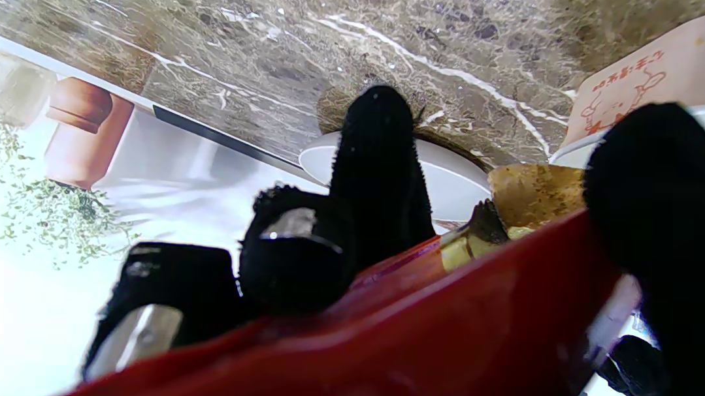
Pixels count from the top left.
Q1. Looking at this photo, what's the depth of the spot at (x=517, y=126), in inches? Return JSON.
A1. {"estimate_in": 11.7}

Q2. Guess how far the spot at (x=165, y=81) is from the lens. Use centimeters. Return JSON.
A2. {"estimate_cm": 43.5}

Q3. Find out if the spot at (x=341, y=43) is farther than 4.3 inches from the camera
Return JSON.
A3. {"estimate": true}

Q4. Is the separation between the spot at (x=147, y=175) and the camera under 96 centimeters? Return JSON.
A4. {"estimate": true}

